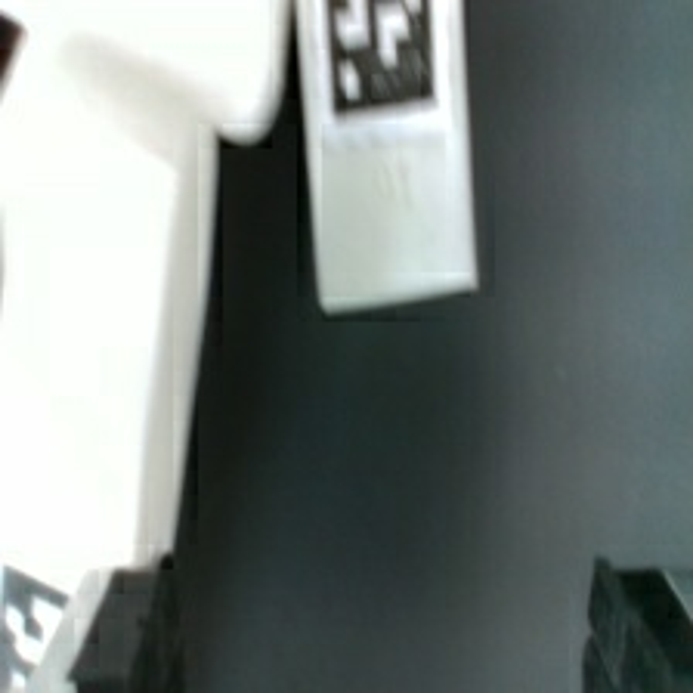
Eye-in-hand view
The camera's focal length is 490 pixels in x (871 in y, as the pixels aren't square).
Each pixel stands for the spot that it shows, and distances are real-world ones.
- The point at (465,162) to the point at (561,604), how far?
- It's about 3.1 inches.
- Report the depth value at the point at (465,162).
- 5.0 inches.
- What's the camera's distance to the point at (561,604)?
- 5.7 inches, roughly.
